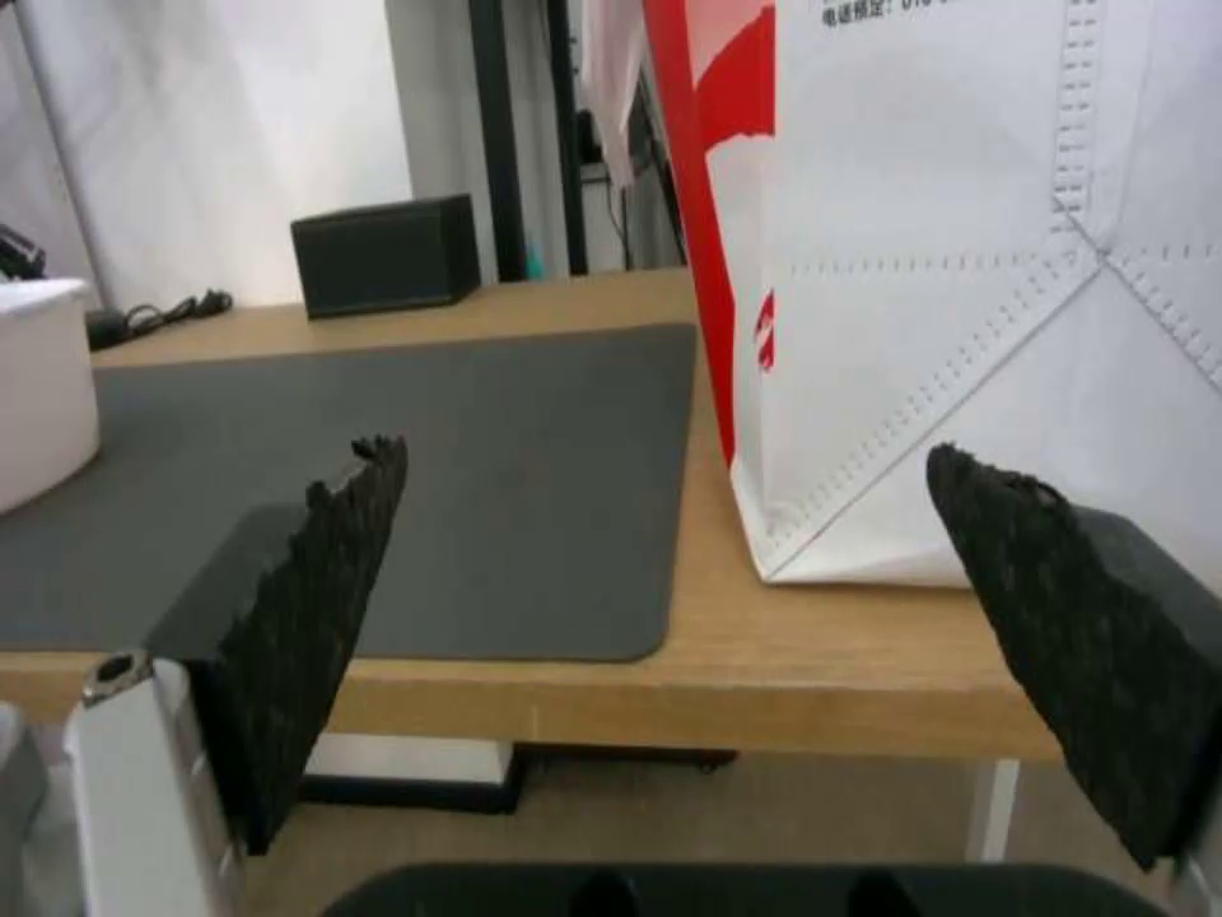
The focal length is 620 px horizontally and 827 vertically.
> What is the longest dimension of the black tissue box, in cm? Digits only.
22.7
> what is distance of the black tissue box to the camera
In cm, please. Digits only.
78.2
